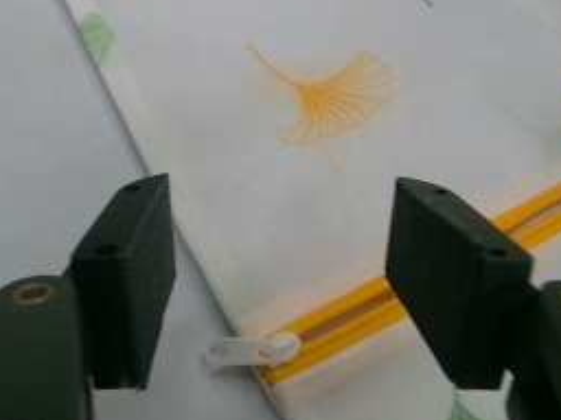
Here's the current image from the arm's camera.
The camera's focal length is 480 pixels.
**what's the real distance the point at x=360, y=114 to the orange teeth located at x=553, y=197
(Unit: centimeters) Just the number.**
8

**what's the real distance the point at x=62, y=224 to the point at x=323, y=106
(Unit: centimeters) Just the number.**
11

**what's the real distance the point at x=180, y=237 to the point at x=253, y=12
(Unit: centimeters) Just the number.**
11

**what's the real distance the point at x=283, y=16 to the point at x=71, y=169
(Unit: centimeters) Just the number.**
11

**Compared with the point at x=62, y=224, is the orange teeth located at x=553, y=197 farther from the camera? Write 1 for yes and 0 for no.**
1

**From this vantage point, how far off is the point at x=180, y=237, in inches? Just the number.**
6

